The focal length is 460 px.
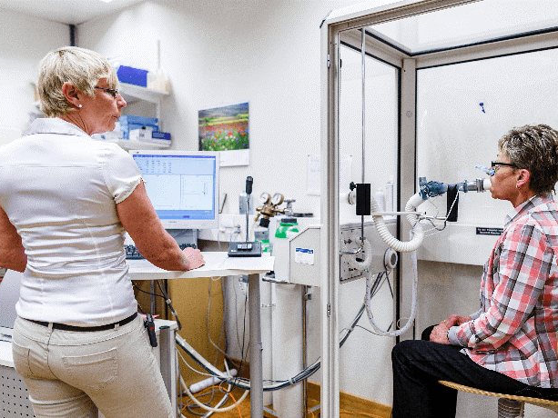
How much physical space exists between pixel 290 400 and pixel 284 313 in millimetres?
419

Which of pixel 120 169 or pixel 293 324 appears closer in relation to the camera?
pixel 120 169

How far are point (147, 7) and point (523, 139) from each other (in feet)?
9.14

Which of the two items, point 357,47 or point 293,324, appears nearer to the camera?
point 357,47

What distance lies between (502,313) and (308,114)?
57.9 inches

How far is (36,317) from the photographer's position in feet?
3.38

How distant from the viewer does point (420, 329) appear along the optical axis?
211 centimetres

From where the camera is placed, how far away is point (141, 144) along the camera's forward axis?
3069 mm

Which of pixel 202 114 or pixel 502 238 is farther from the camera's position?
pixel 202 114

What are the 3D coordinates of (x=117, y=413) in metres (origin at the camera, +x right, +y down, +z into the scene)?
(-0.39, 0.50, 1.12)

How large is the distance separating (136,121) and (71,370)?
7.53 ft

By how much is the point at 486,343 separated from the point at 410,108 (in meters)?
1.12

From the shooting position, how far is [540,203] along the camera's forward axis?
144 centimetres

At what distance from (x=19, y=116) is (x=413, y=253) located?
3.30 metres

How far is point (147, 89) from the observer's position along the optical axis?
9.93 ft

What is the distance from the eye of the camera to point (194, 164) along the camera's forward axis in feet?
7.22

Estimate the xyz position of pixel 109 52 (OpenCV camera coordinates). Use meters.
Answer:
(-1.33, -1.23, 3.63)

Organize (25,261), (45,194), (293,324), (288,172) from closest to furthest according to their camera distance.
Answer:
(45,194)
(25,261)
(293,324)
(288,172)

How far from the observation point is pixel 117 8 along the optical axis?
11.5 feet

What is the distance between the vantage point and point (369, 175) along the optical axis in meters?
1.91

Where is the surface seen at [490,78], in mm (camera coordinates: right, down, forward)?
(891, -551, 1891)

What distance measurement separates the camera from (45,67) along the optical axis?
1108mm

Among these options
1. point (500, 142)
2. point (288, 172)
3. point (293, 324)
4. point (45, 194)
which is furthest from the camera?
point (288, 172)
